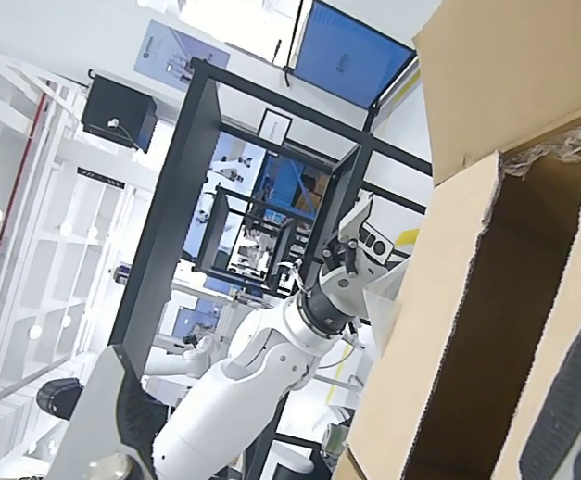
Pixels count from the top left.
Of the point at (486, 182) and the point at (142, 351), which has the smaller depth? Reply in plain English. the point at (486, 182)
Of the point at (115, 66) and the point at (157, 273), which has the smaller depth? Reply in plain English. the point at (157, 273)
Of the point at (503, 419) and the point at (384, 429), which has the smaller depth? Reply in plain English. the point at (384, 429)
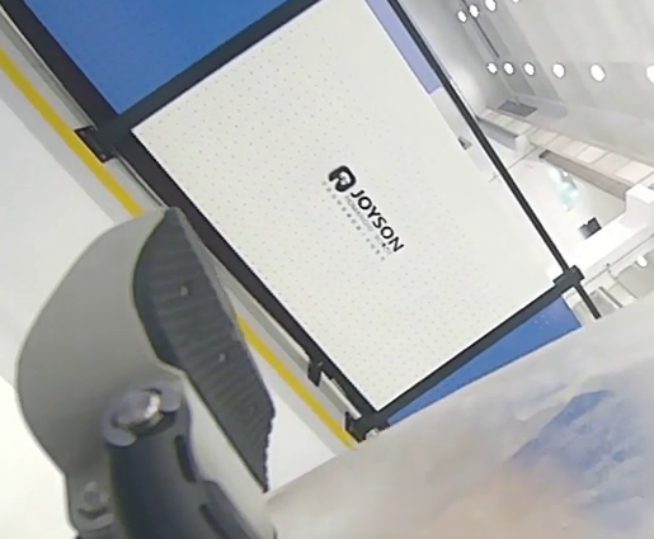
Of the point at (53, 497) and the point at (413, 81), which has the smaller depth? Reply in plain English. the point at (53, 497)
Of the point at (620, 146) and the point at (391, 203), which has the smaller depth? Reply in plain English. the point at (391, 203)
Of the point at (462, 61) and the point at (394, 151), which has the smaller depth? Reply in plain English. the point at (394, 151)
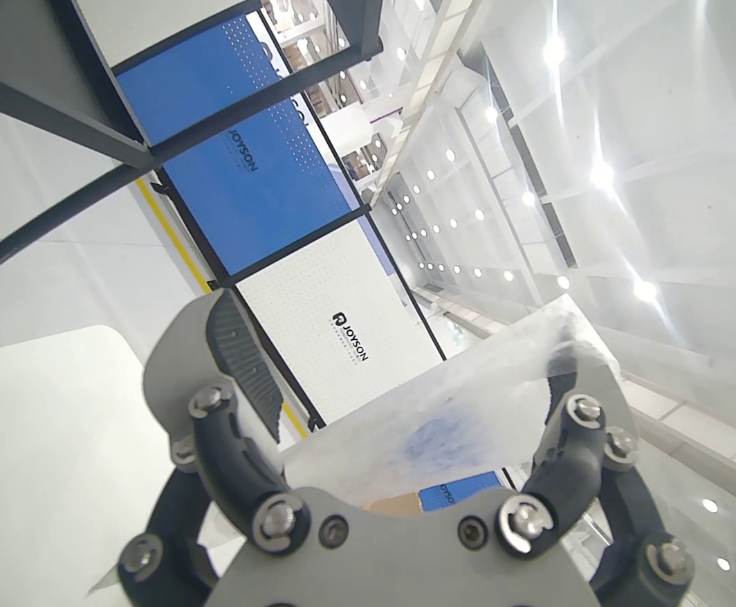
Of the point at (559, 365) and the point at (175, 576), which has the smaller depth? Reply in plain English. the point at (175, 576)
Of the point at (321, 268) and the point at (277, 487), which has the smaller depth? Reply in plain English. the point at (277, 487)
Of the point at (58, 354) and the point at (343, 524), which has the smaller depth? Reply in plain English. the point at (343, 524)
